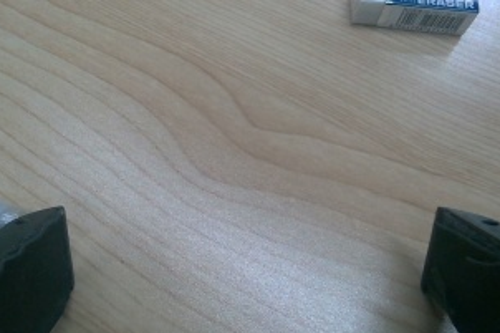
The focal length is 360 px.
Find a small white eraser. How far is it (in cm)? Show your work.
Pixel: (446, 17)
Edge pixels: (351, 17), (475, 17)
Apparent size = 475 - 351 = 124 px
Real size ≈ 4.4 cm
Depth = focal length · real size / apparent size = 360 · 4.4 / 124 = 12.8 cm
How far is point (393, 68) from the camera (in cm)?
13.2
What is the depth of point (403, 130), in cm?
11.9
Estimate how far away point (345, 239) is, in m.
0.10
